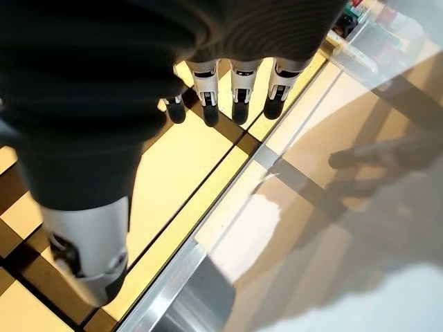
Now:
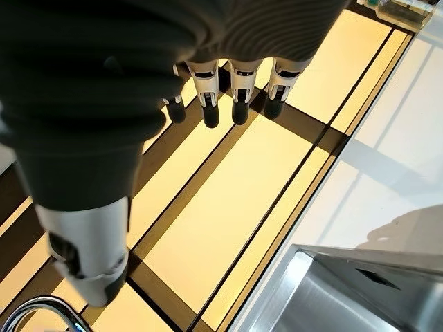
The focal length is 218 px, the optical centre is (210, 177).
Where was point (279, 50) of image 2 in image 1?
on the gripper
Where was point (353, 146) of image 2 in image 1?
[263, 151]
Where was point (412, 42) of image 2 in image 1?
[326, 65]
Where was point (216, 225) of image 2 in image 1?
[133, 216]
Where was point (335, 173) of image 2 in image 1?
[245, 173]
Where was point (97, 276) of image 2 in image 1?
on the gripper
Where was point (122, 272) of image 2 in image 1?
on the gripper
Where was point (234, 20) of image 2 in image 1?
on the gripper
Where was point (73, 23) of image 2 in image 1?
on the gripper
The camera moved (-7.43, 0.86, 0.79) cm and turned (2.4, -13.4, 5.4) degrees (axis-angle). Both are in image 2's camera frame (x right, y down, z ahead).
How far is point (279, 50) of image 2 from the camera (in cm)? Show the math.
Same point in image 1: it moves with the camera, so can't triangulate
Estimated depth ~ 9.3 cm
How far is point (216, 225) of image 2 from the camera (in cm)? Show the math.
Same point in image 1: (133, 216)
Lens distortion: small
Without the rotation = (133, 216) rotated by (-2.4, 13.4, -5.4) degrees = (191, 228)
Shift in x = 191 - 216 = -25 px
Pixels from centre = 191 - 210 = -19 px
Depth = (focal length * move right - pixels from centre * move ahead) / shift = (218 * (-7.43) - (-19) * 0.79) / (-25) = (-1619.74 - (-15.01)) / (-25) = -1604.73 / (-25) = 64.2 cm
